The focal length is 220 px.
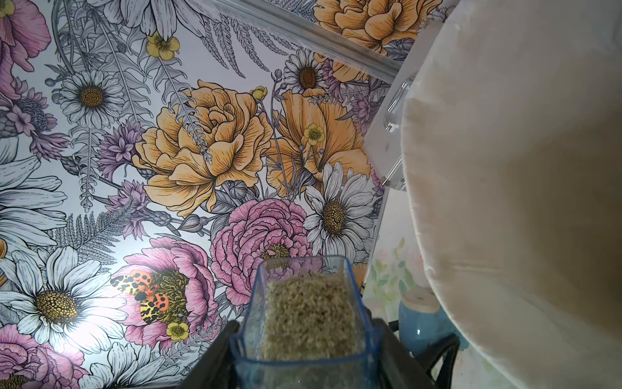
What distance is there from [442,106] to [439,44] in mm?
49

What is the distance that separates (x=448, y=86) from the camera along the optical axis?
195 mm

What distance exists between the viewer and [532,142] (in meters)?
0.211

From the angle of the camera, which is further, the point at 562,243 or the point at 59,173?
the point at 59,173

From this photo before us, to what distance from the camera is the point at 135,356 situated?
59.5 cm

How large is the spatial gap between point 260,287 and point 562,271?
26.8cm

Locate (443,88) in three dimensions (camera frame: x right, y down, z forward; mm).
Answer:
(126, -96, 197)

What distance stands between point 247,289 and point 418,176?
1.930ft

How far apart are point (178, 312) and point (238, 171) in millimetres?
400

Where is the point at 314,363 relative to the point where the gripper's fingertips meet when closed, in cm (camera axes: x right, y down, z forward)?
(0.2, -0.3, -2.6)

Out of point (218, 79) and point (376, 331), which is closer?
point (376, 331)

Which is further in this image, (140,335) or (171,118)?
(140,335)

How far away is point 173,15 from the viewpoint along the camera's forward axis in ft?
1.588

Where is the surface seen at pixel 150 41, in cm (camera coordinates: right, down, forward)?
(-34.2, -33.3, 48.1)

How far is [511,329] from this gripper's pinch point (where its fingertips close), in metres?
0.130

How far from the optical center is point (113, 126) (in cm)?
48.7

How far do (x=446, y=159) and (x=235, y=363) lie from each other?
222 millimetres

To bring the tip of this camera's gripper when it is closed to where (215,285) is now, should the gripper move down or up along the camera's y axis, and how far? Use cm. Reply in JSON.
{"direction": "down", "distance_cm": 16.7}

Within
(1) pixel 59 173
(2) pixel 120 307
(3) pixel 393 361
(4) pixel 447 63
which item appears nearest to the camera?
(3) pixel 393 361

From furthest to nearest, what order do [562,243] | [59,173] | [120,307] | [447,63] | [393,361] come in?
[120,307]
[59,173]
[562,243]
[447,63]
[393,361]

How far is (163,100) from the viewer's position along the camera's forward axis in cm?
50.4

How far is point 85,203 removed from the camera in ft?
1.628

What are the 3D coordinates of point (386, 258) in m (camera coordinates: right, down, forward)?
(0.236, 0.149, 0.632)

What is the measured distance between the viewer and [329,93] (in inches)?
23.95

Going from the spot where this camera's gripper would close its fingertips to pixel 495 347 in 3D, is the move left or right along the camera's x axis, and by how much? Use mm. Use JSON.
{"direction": "right", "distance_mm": 107}

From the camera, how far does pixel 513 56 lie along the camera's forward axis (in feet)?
0.588

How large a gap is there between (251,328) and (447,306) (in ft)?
0.437
